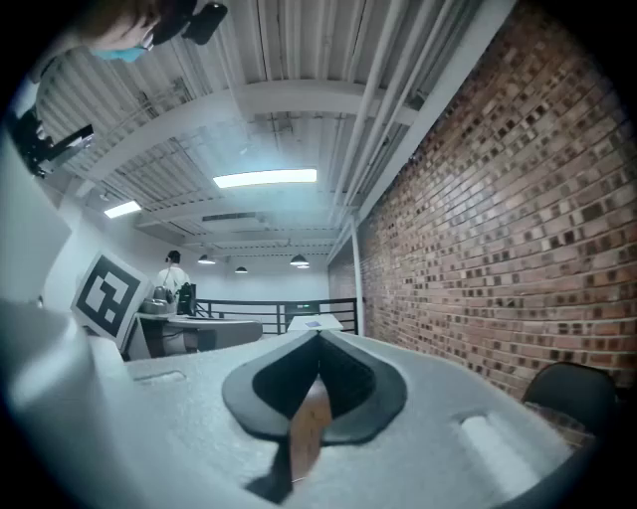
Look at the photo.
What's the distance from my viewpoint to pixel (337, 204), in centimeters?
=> Pixel (337, 204) sits about 262.9 centimeters away.
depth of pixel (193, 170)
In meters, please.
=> That's 1.767 meters.
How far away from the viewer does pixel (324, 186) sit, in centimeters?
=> About 257.5 centimeters from the camera.
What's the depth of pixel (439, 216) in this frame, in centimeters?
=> 101.5 centimeters from the camera.
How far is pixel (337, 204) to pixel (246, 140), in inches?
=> Somewhere around 69.0 inches.
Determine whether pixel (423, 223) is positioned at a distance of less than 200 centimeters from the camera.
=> Yes
